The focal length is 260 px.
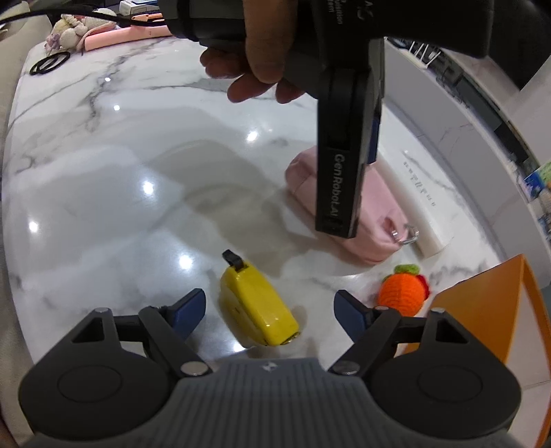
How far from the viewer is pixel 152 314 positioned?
8.5 centimetres

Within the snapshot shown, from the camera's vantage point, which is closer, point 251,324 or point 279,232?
point 251,324

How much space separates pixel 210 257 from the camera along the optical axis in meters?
0.19

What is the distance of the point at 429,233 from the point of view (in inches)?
9.25

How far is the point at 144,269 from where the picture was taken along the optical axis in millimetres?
170

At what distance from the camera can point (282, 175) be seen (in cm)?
23.9

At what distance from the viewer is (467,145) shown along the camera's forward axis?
1108 mm

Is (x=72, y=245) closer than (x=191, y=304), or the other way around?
(x=191, y=304)

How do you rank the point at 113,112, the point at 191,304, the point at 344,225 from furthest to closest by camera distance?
the point at 113,112, the point at 344,225, the point at 191,304

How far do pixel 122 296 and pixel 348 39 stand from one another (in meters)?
0.20

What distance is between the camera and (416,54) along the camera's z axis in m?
1.20

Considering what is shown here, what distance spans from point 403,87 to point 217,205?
1.63 metres

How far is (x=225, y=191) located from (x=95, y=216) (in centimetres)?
11.4

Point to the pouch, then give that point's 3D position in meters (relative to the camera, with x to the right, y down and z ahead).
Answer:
(375, 214), at (0.083, -0.013, 0.196)

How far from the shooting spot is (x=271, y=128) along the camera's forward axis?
0.872ft

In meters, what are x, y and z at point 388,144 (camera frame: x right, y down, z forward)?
(0.135, -0.100, 0.265)

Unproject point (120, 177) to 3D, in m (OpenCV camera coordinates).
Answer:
(-0.134, -0.047, 0.194)

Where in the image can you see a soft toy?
[68,31]

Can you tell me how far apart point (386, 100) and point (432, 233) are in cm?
149.8
